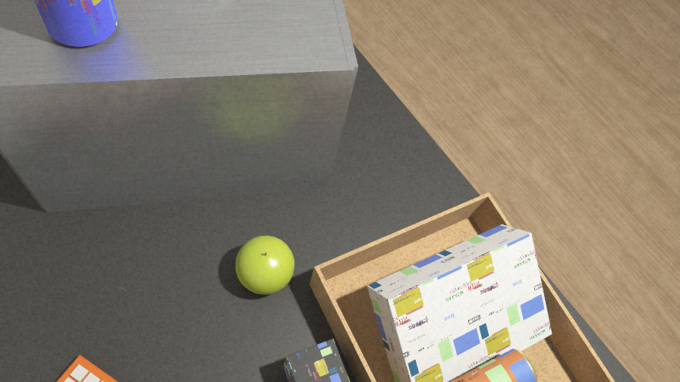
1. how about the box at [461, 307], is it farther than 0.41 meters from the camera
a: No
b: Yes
b: Yes
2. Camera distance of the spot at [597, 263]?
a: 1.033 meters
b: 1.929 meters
b: 1.929 meters
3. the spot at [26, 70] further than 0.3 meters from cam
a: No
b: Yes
b: Yes
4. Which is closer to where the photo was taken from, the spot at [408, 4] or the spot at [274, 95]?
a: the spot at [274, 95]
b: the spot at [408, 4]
a: the spot at [274, 95]
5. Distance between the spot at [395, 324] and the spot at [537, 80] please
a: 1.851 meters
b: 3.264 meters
a: 1.851 meters
